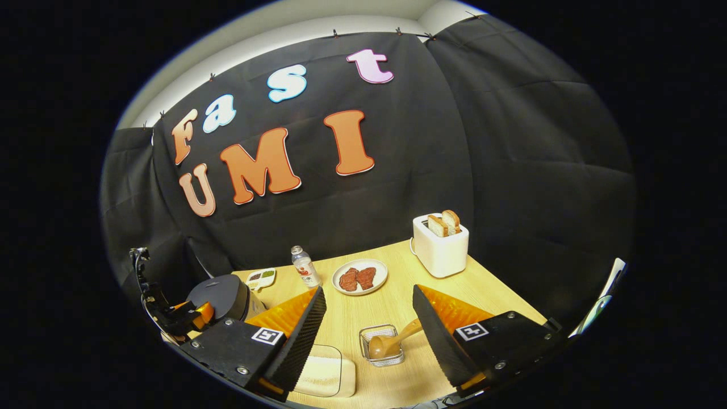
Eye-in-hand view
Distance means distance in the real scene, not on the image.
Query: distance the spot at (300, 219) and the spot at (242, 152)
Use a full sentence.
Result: From the spot at (300, 219) to the spot at (242, 152) it is 44.5 cm.
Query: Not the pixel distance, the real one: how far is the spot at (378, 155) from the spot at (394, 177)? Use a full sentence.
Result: The straight-line distance between the spot at (378, 155) and the spot at (394, 177) is 12.8 cm.
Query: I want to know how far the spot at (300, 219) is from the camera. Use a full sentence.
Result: From the look of it, the spot at (300, 219) is 77.5 cm from the camera.
